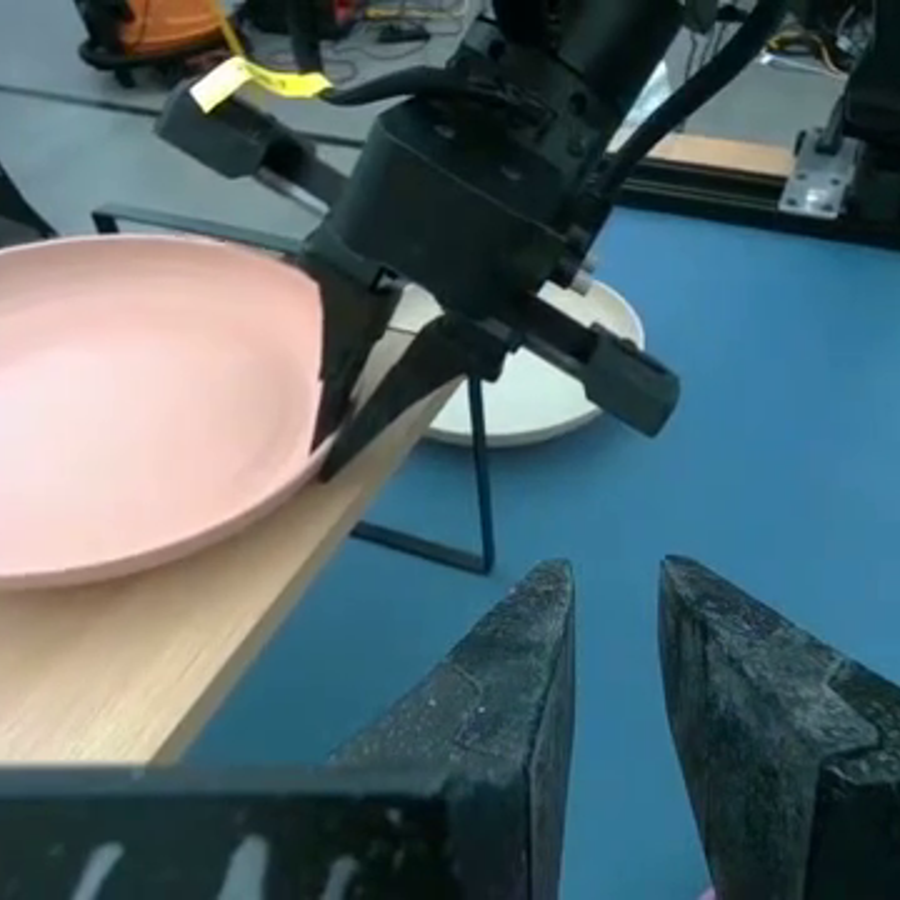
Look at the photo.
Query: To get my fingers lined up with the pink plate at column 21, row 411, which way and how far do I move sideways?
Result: left by 0.212 m
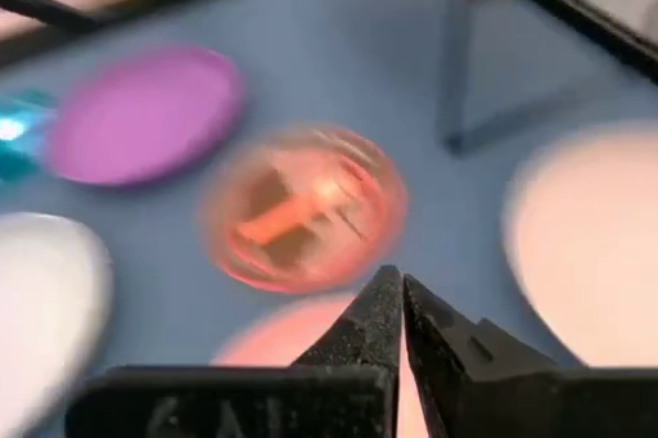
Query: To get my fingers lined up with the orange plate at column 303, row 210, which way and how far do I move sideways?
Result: left by 0.050 m
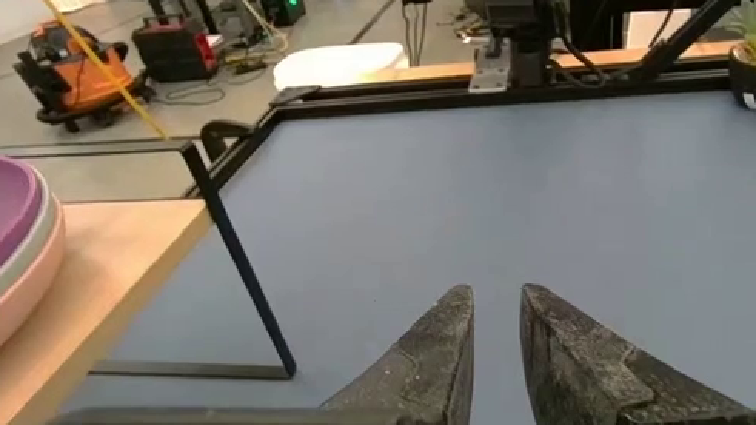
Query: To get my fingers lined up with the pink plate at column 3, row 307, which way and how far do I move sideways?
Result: left by 0.172 m
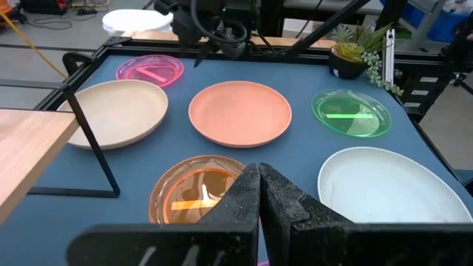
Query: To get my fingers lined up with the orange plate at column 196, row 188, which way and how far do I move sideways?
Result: left by 0.072 m
